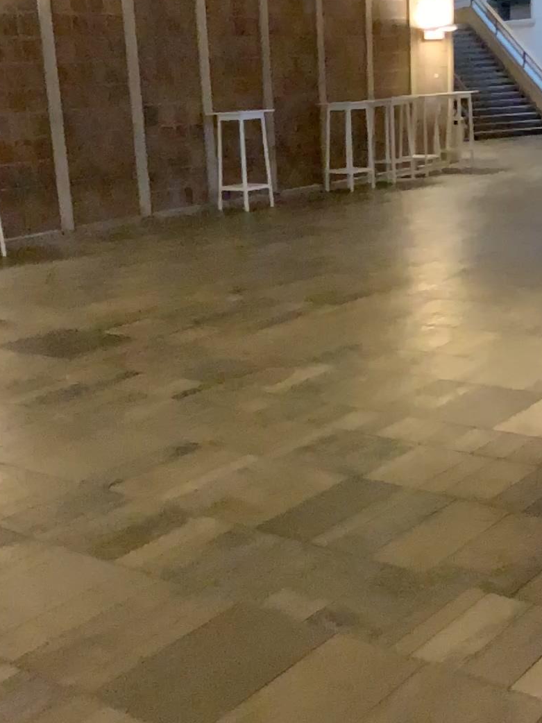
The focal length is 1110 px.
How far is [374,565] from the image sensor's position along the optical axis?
11.4ft

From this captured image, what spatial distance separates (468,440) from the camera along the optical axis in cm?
460

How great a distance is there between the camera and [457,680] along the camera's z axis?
110 inches

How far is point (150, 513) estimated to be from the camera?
3.99 metres

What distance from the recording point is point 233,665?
294 cm

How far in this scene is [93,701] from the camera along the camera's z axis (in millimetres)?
2796

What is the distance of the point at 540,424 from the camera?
4721 mm

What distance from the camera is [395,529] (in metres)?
3.76

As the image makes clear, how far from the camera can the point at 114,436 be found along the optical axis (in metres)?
4.86
